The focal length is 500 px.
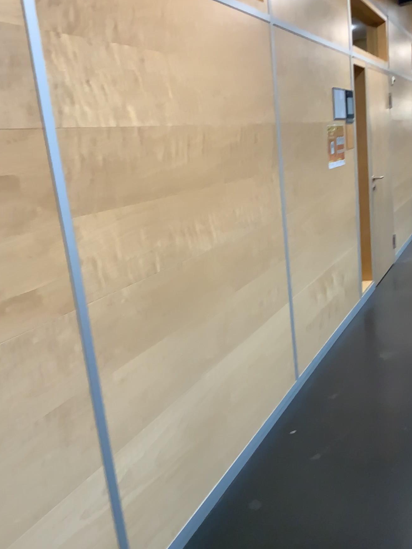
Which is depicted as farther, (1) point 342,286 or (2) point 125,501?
(1) point 342,286

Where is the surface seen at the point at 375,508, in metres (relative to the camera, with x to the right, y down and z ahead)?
(0.67, 0.93, 2.01)

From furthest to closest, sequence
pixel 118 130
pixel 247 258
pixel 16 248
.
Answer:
pixel 247 258 > pixel 118 130 > pixel 16 248

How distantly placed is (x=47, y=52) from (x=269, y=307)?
1.73 meters

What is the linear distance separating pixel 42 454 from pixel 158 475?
60 cm

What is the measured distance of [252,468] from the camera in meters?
2.34

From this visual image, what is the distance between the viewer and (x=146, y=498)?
5.72 ft

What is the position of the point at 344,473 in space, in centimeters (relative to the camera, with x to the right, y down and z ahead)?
(61, 88, 224)

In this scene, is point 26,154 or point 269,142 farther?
point 269,142

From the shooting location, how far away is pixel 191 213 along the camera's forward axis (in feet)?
6.45

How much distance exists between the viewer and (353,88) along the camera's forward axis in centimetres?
431

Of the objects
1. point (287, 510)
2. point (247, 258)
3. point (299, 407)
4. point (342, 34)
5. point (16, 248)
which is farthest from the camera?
point (342, 34)

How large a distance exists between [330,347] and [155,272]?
2.22 metres

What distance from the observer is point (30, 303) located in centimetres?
128

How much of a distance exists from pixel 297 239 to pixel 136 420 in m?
1.71

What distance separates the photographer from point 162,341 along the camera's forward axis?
1813 millimetres

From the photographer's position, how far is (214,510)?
210cm

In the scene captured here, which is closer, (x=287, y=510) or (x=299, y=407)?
(x=287, y=510)

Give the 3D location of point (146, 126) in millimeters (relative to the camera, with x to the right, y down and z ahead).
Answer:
(-203, -504, 1694)

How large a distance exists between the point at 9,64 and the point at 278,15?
1.96 m

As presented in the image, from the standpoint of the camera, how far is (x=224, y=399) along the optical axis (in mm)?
2247

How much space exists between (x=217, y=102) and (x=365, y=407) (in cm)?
180

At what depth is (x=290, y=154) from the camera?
2900 mm
